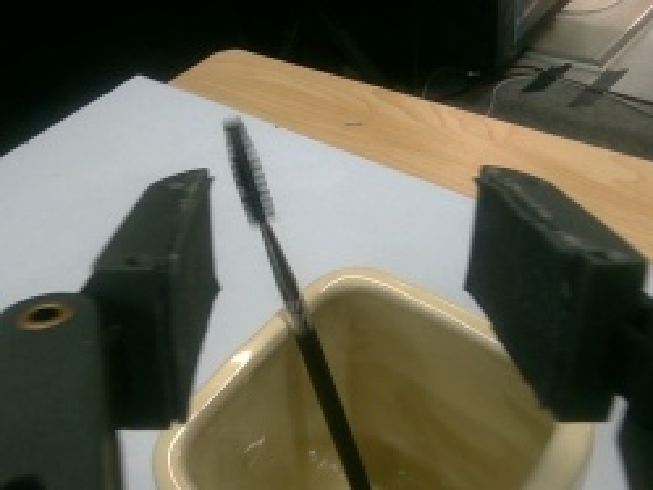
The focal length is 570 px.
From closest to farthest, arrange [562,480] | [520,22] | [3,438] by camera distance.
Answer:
[3,438] < [562,480] < [520,22]

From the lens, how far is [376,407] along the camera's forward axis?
19.7cm

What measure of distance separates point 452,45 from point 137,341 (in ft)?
5.203

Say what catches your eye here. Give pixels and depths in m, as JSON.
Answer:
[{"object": "cup", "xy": [538, 467], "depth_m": 0.120}, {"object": "brush", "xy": [308, 339], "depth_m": 0.159}]

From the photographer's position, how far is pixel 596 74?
5.168ft

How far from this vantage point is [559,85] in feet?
5.159

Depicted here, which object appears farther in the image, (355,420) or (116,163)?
(116,163)

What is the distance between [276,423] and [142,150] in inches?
12.57

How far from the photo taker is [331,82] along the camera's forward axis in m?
0.499

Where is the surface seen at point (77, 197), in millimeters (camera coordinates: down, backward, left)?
(-34, -405, 181)

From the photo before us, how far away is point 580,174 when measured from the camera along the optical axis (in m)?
0.362

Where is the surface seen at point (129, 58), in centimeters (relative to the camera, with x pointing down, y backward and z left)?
(-25.9, -77.5, 27.4)

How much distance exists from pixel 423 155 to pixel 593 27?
1.659 m

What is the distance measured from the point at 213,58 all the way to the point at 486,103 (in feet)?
3.798

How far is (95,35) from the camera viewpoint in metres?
0.724

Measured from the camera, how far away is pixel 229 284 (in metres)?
0.320

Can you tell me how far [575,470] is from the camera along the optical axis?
118 mm

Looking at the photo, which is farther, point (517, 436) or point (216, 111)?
point (216, 111)
